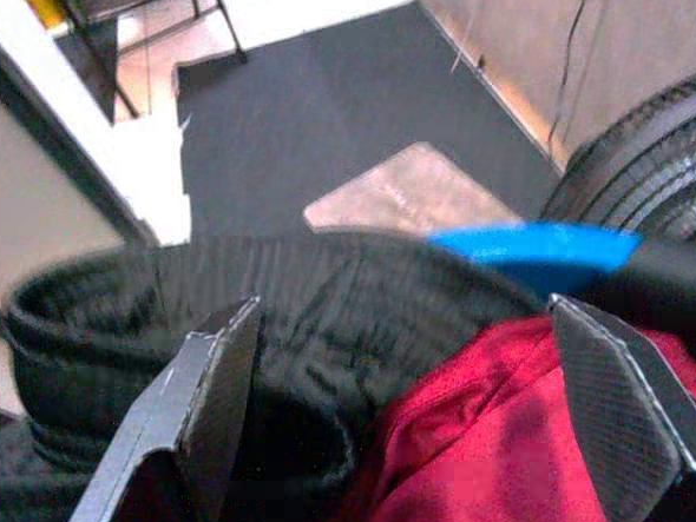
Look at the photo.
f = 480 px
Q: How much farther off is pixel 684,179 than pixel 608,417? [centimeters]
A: 32.0
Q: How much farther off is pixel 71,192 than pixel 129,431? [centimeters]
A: 85.5
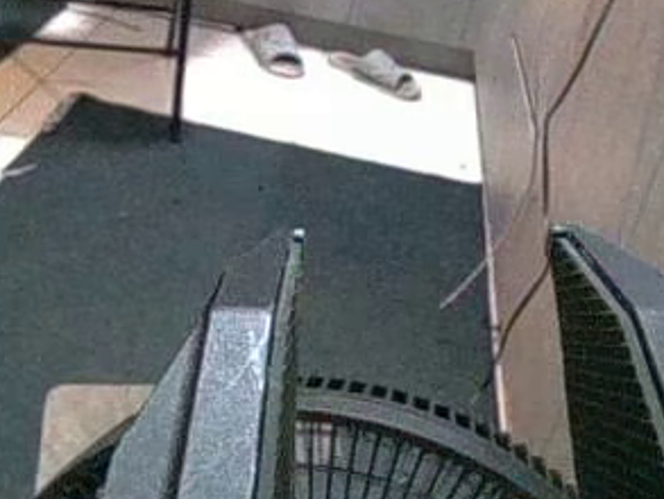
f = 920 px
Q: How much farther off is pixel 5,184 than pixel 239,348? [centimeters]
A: 142.7
